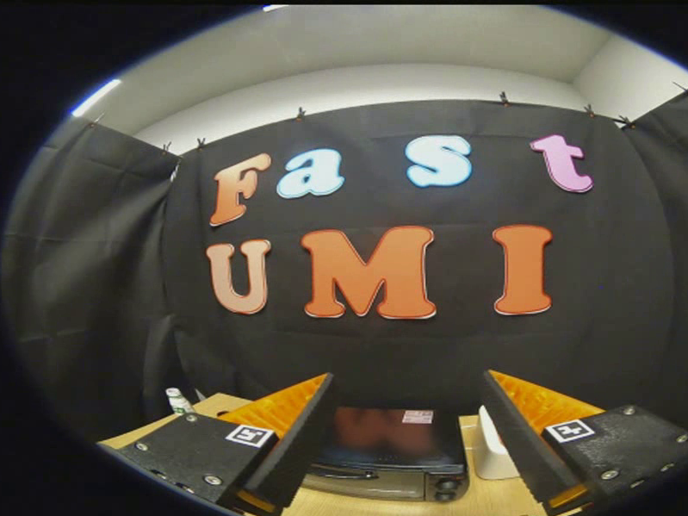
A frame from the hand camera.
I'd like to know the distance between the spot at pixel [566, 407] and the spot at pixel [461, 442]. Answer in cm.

About 38 cm, straight-line.

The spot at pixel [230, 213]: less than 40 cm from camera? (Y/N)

N

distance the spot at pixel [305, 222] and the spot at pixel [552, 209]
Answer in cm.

It's about 69 cm.

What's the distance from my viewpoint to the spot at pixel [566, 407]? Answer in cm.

Estimated at 7 cm.

